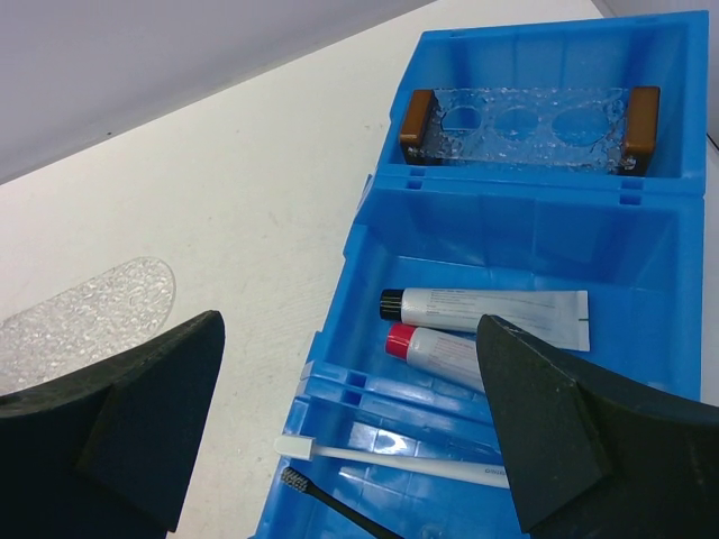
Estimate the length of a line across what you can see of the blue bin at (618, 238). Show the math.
Physical size: about 24.1 cm
Opposite edges: (350, 233), (703, 240)
Size in pixels = sqrt((703 - 350)^2 + (240 - 233)^2) = 353 px
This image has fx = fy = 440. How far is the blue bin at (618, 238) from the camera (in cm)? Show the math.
Distance from the camera = focal length * physical size / size in pixels = 440 * 24.1 / 353 = 30.0 cm
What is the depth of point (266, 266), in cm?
46.5
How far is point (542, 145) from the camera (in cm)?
34.3
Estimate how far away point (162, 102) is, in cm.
65.8
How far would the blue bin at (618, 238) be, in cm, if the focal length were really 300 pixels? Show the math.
Distance from the camera = focal length * physical size / size in pixels = 300 * 24.1 / 353 = 20.5 cm
